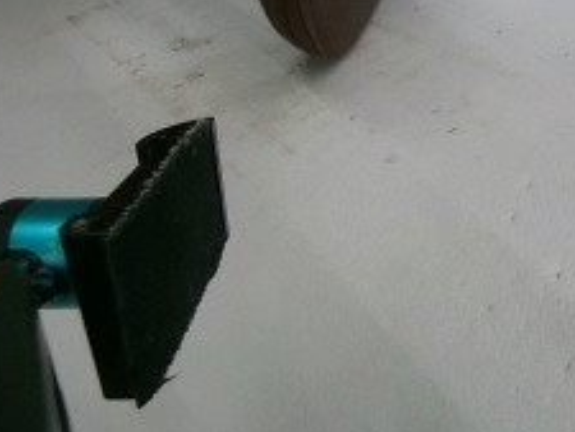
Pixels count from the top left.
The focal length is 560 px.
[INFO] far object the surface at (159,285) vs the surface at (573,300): the surface at (573,300)
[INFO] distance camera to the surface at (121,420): 16.6 centimeters
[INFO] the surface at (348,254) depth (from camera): 19.3 centimeters
